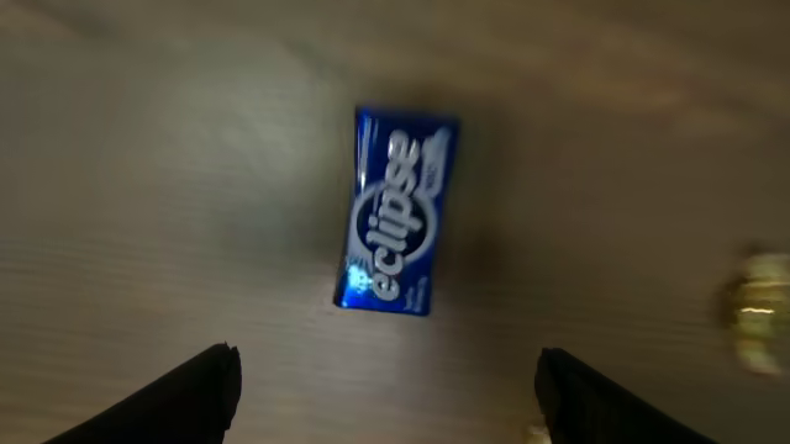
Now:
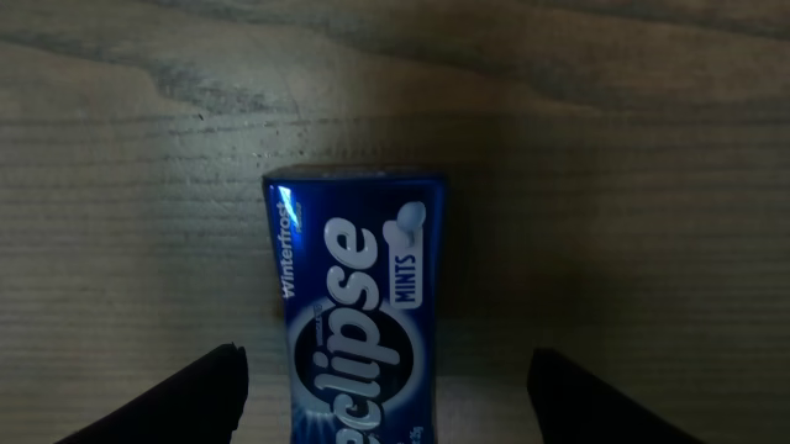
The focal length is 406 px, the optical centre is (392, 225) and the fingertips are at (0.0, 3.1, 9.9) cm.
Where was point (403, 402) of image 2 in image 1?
[418, 257]
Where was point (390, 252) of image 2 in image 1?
[426, 157]
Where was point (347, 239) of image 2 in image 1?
[402, 146]
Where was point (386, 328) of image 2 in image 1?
[416, 205]
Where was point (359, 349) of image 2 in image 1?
[397, 217]
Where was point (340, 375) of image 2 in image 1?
[382, 233]
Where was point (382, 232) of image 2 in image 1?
[423, 143]
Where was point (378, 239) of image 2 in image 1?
[420, 148]
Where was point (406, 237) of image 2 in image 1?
[436, 149]
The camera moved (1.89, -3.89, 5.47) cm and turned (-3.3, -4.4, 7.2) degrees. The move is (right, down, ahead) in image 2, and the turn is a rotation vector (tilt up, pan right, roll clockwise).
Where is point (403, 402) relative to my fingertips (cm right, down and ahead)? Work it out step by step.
In image 1: (418, 257)
Lens distortion: small
With the camera's turn undone = (418, 257) rotated by (3.3, 4.4, -7.2) degrees = (452, 228)
Parallax in y = 228 - 402 = -174 px
Pixels from centre = 228 - 225 = 3 px
Depth = (focal length * move down - pixels from centre * move ahead) / parallax = (406 * (-3.89) - 3 * 5.47) / (-174) = (-1579.34 - 16.41) / (-174) = -1595.75 / (-174) = 9.2 cm
Right of the camera = (x - centre x) * depth / focal length = (403 - 392) * 9.2 / 406 = 0.2 cm
Down from the camera = (y - centre y) * depth / focal length = (402 - 225) * 9.2 / 406 = 4.0 cm
From the fingertips = (right, down, depth) - fingertips = (0.2, 4.0, 9.2) - (0.0, 3.1, 9.9) = (0.2, 0.9, -0.7) cm
Between the fingers? yes
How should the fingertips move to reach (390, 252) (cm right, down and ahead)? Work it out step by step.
In image 1: (426, 157)
Lens distortion: small
With the camera's turn undone = (426, 157) rotated by (3.3, 4.4, -7.2) degrees = (448, 126)
Parallax in y = 126 - 252 = -126 px
Pixels from centre = 126 - 225 = -99 px
Depth = (focal length * move down - pixels from centre * move ahead) / parallax = (406 * (-3.89) - (-99) * 5.47) / (-126) = (-1579.34 - (-541.53)) / (-126) = -1037.81 / (-126) = 8.2 cm
Right of the camera = (x - centre x) * depth / focal length = (390 - 392) * 8.2 / 406 = 0.0 cm
Down from the camera = (y - centre y) * depth / focal length = (252 - 225) * 8.2 / 406 = 0.5 cm
From the fingertips = (right, down, depth) - fingertips = (0.0, 0.5, 8.2) - (0.0, 3.1, 9.9) = (0.0, -2.6, -1.7) cm
Between the fingers? no
